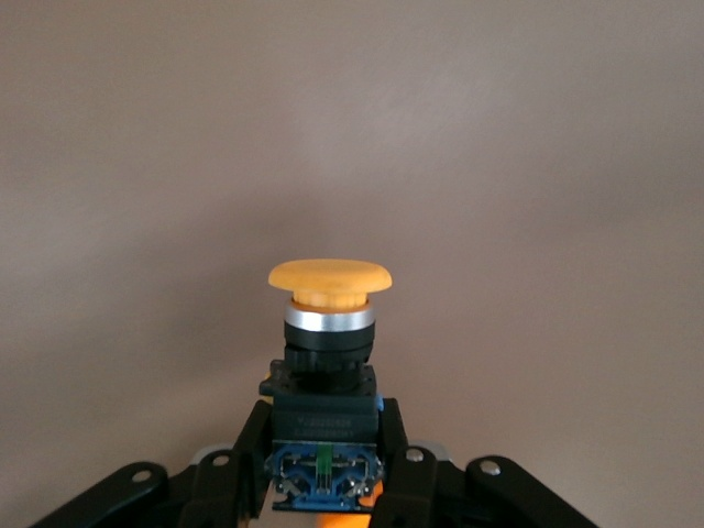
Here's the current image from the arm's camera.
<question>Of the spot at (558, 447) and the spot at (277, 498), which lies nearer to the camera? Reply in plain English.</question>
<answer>The spot at (277, 498), it seems.</answer>
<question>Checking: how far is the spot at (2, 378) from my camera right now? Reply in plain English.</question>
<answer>0.421 m.</answer>
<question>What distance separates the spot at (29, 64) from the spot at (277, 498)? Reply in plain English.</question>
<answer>~0.417 m</answer>
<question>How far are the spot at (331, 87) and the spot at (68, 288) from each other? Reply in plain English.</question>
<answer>My estimate is 0.313 m.</answer>
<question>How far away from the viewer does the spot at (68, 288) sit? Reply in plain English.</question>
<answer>The camera is 0.405 m from the spot at (68, 288).</answer>
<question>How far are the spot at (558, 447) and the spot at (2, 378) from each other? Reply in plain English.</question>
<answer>Best guess: 0.589 m.</answer>
